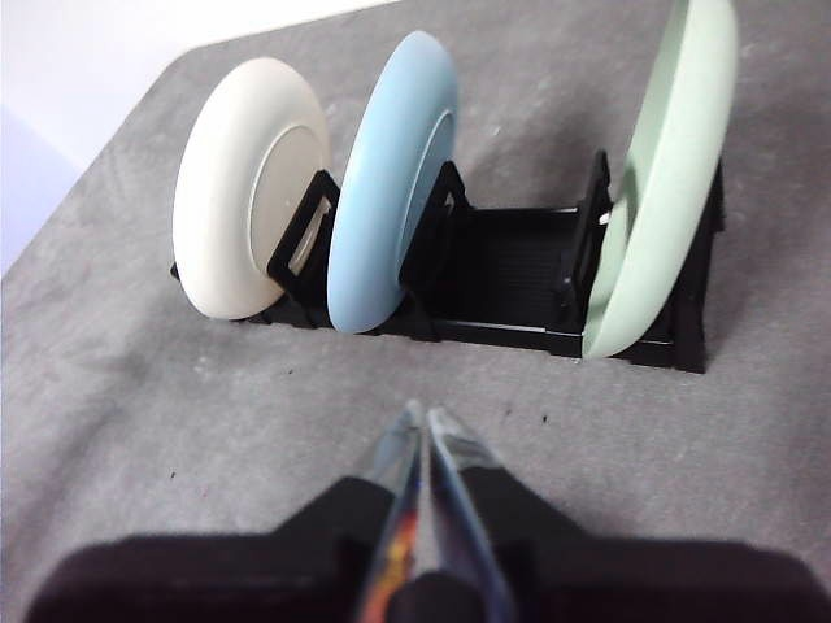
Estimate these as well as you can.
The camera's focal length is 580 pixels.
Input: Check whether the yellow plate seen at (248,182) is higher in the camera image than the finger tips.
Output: yes
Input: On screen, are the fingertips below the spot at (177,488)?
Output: no
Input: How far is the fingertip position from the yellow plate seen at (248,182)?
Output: 29.4 centimeters
